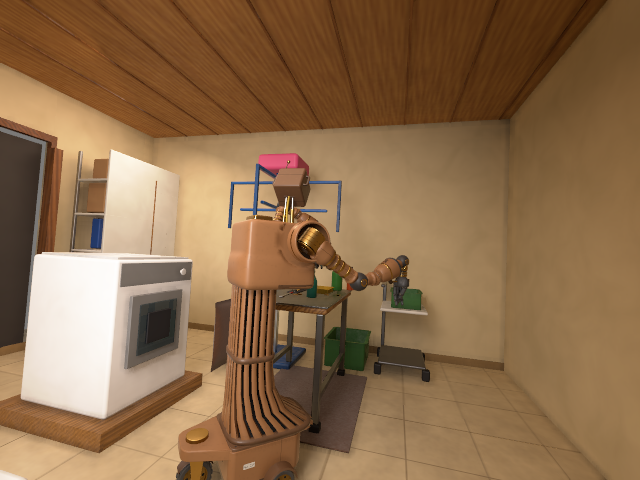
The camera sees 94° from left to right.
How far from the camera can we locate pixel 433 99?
293.8 centimetres

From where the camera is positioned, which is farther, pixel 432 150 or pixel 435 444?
pixel 432 150

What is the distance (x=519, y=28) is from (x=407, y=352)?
2877 millimetres

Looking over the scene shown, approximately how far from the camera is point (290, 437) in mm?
1428

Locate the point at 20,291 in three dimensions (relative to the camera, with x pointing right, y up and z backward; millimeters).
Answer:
(-3004, -517, -2984)

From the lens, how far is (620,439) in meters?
1.509

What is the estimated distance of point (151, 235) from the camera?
376.9 cm

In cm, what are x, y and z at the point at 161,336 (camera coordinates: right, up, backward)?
(-108.3, -66.0, -203.4)

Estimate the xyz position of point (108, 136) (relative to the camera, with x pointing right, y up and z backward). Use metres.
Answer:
(-2.657, 1.300, -3.739)

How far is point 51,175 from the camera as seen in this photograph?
3.015 metres

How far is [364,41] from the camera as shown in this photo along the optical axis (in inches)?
86.38

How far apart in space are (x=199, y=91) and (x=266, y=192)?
53.60 inches

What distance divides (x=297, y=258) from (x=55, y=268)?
63.21 inches

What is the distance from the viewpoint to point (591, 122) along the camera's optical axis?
184.9 cm

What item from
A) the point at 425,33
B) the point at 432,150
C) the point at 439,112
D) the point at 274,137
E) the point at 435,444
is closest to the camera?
the point at 435,444

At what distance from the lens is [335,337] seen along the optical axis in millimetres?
3475

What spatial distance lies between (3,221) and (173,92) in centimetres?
203.1

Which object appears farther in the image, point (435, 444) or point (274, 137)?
point (274, 137)

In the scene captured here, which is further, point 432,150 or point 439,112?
point 432,150

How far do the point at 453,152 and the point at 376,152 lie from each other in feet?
2.827

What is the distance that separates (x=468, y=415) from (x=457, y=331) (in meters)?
1.192

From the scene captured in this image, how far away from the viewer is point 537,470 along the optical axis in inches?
64.30

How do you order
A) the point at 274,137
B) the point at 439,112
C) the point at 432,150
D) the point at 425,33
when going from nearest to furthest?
1. the point at 425,33
2. the point at 439,112
3. the point at 432,150
4. the point at 274,137
